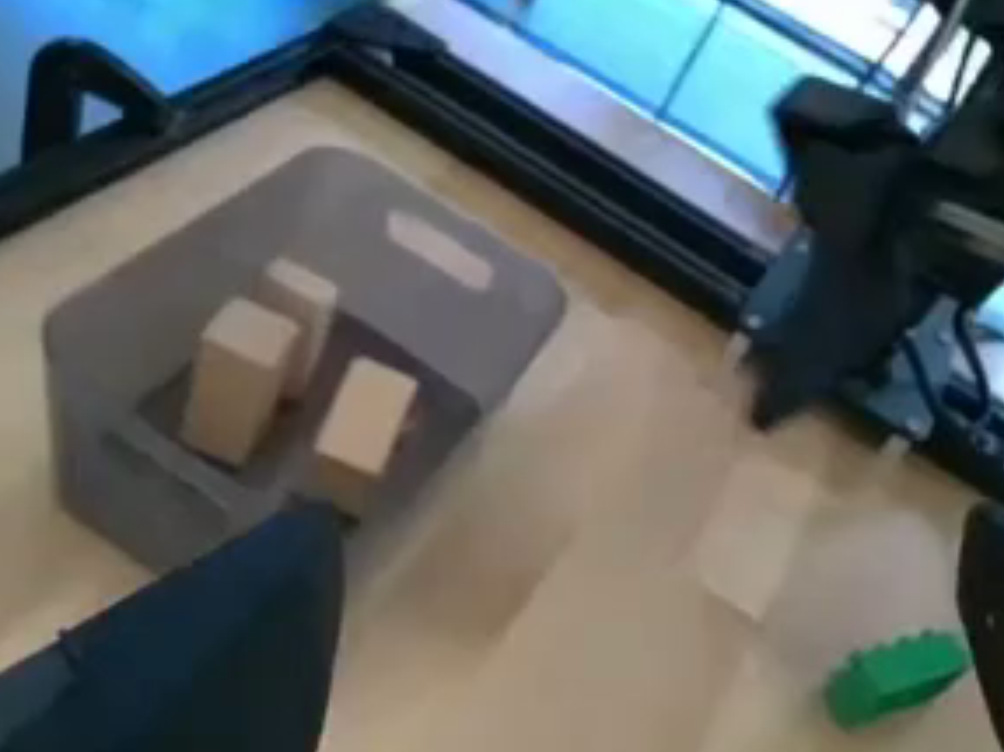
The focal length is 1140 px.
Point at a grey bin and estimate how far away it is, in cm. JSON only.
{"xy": [453, 306], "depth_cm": 54.4}
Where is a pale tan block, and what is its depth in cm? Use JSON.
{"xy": [253, 337], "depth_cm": 45.3}
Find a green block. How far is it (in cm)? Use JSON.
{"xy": [897, 673], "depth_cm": 51.2}
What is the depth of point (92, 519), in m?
0.44
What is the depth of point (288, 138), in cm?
67.2
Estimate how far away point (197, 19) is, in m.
2.50
